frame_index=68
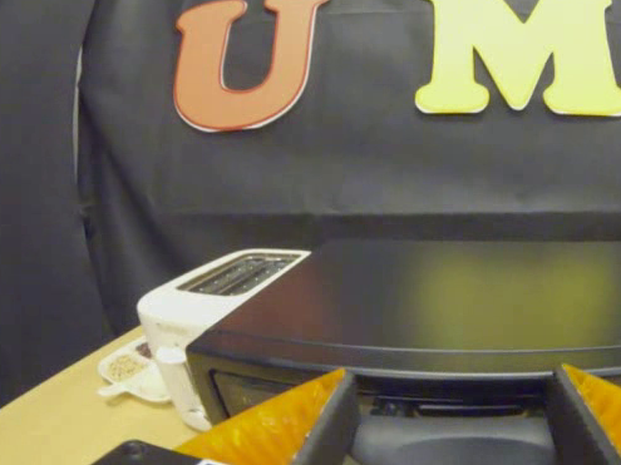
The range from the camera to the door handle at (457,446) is 11.7 cm.
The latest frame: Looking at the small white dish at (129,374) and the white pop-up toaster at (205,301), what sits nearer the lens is the white pop-up toaster.
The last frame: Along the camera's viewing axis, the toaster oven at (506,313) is 18.3 cm out.
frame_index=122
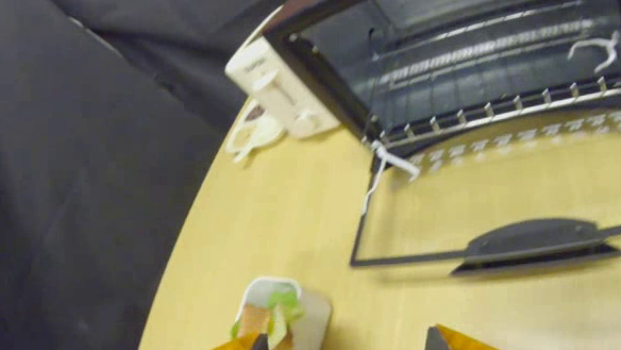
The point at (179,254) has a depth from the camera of 49.6 cm.
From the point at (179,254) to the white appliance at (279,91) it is 31.4 cm.
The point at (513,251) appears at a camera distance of 18.8 cm.
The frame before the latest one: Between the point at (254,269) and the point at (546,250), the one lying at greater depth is the point at (254,269).
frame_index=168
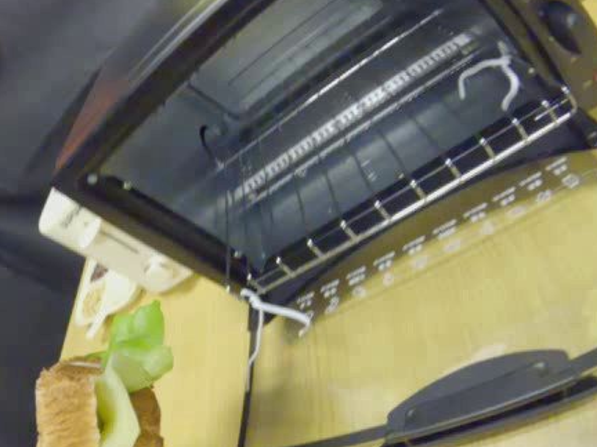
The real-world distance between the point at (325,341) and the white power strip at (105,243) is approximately 21.3 cm.
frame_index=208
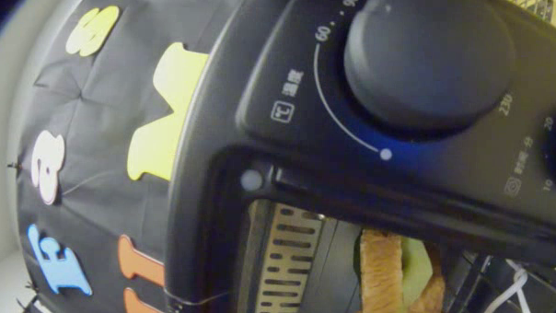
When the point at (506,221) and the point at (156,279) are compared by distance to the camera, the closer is the point at (506,221).
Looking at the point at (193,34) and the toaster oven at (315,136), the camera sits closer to the toaster oven at (315,136).
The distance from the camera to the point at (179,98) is 65.8 cm.
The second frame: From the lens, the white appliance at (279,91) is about 38.6 cm away.
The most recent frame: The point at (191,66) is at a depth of 65.8 cm.
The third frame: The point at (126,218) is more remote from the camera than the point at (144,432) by 14.4 cm.
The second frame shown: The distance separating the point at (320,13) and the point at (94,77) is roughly 80.4 cm.
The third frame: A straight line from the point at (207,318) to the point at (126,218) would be 15.5 cm long.
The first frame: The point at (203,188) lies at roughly 68.1 cm from the camera.
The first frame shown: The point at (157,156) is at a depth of 71.4 cm.
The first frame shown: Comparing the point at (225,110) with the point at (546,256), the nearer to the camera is the point at (546,256).
